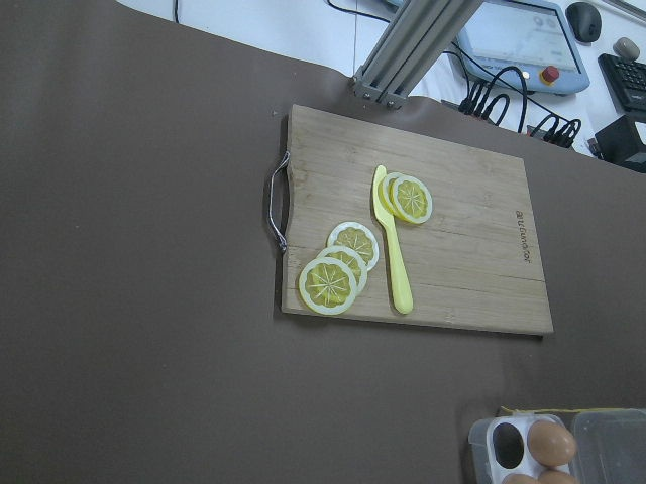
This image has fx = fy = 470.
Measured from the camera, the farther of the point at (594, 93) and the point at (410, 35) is the point at (594, 93).
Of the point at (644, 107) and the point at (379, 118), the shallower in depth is the point at (379, 118).
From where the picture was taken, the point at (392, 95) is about 58.1 centimetres away.
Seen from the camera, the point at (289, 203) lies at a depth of 50.3 centimetres.
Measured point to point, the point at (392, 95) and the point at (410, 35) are 9.0 centimetres apart.
